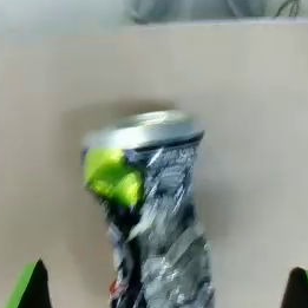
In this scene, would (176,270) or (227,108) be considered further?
(227,108)

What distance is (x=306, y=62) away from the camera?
206 millimetres

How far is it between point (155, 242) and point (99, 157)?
0.131 feet

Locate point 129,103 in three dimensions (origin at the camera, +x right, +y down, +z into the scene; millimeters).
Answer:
(-11, -24, 199)

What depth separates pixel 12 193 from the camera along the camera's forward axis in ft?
0.652

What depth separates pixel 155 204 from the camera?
0.162m

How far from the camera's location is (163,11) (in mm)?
1008

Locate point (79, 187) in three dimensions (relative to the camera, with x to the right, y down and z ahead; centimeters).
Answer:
(-3.5, 1.6, 20.2)

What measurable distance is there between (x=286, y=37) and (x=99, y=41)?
0.092 meters

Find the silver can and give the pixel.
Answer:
[156,237]

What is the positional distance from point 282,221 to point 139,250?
0.091 m

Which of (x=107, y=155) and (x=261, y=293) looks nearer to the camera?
(x=107, y=155)

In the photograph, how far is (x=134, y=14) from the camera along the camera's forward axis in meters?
1.000

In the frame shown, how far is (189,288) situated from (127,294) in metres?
0.026

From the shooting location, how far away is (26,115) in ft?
0.635

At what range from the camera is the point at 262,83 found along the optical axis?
8.08 inches

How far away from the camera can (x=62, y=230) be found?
8.06 inches
